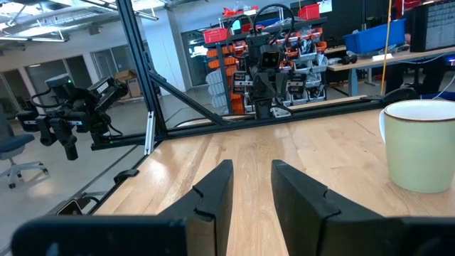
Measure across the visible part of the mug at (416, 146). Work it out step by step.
Real size ≈ 13.7 cm
Edges: (416, 99), (416, 191)
Size in pixels = 191 − 99 = 92 px
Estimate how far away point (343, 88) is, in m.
3.336
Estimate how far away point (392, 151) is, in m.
0.351
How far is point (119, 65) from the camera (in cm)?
486.2
